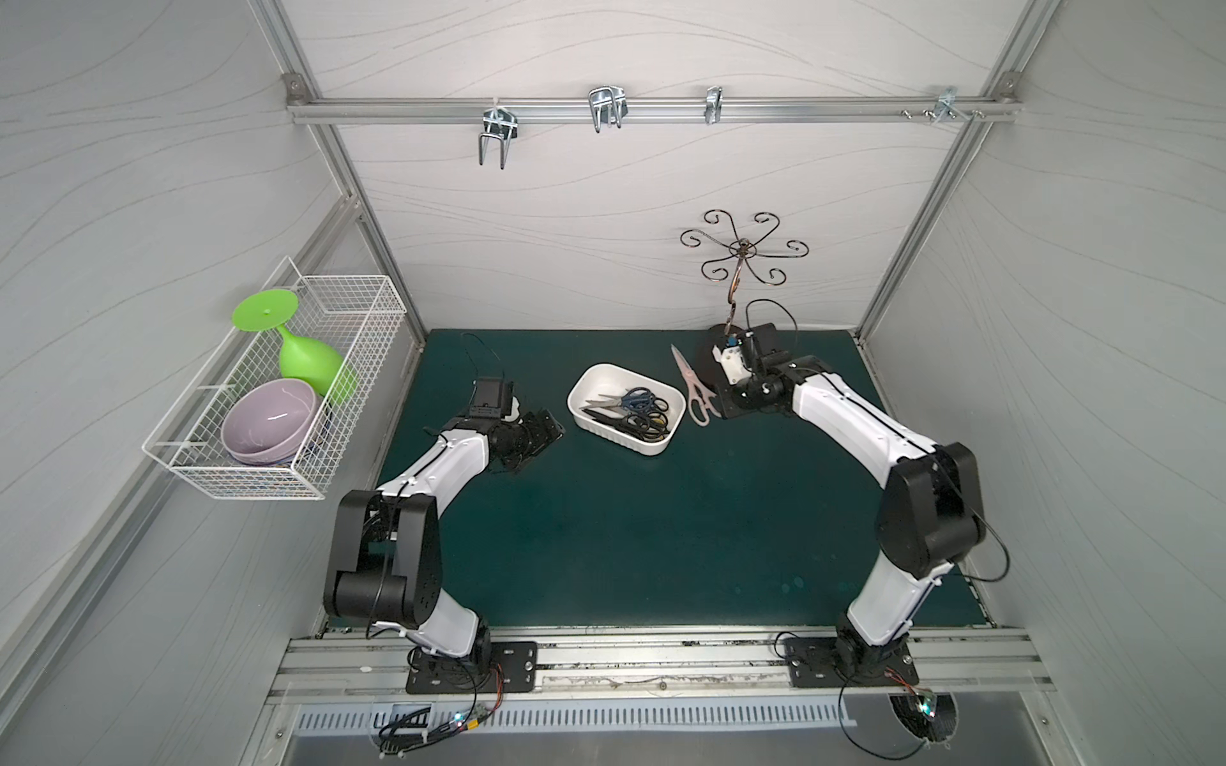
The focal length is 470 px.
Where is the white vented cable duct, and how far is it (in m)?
(343, 722), 0.712 m
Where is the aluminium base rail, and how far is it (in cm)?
(359, 670), 76.6 cm
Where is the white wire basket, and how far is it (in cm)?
(303, 371), 64.7 cm
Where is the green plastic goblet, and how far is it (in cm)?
(324, 369), 64.1 cm
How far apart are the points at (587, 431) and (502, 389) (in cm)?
31.8
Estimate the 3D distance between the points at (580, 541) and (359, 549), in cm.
50.0
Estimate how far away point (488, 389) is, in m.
0.749
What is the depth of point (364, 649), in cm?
78.3
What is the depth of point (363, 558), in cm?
47.2
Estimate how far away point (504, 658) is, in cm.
76.0
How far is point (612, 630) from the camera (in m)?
0.820
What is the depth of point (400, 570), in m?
0.452
